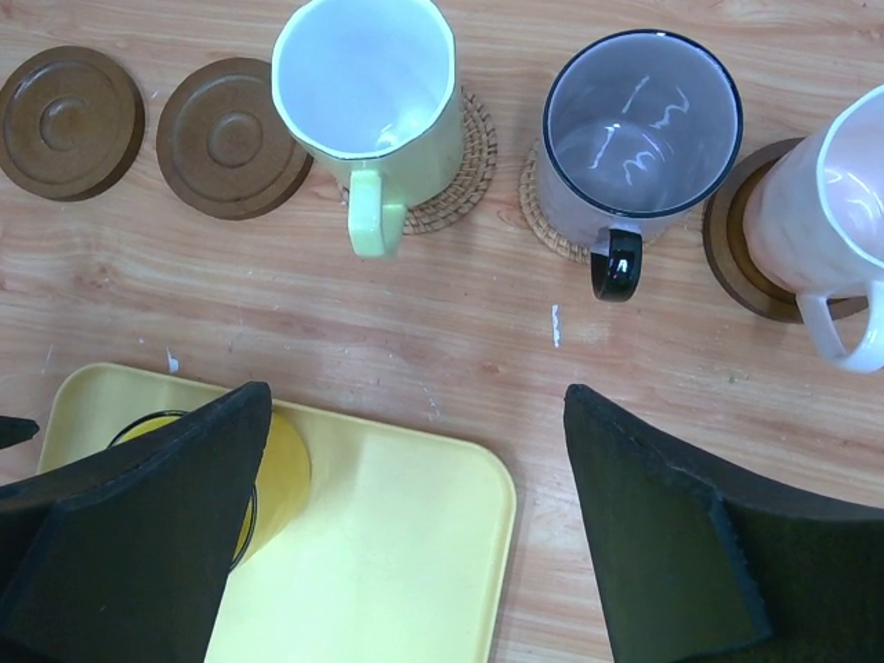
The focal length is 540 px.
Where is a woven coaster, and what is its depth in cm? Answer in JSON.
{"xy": [446, 207], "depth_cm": 34.0}
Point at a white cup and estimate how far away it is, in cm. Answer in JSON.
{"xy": [815, 213], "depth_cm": 23.3}
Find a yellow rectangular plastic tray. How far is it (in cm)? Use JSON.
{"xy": [384, 573], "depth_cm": 32.7}
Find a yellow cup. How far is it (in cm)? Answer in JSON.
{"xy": [281, 489], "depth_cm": 28.4}
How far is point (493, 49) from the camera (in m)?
0.351
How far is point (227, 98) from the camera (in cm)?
36.1
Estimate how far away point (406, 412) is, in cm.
33.7
